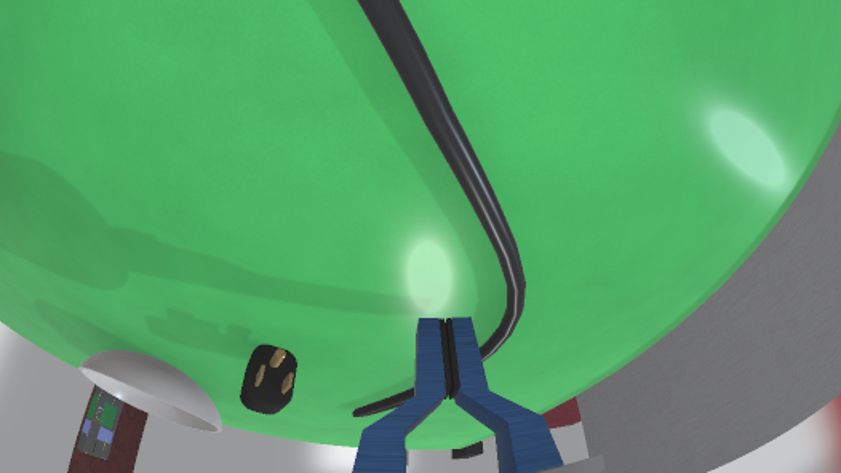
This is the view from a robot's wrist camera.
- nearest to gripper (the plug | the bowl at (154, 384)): The plug
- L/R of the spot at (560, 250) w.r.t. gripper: Right
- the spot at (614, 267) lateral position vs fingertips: 2.7 in to the right
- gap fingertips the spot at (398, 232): 1.9 in
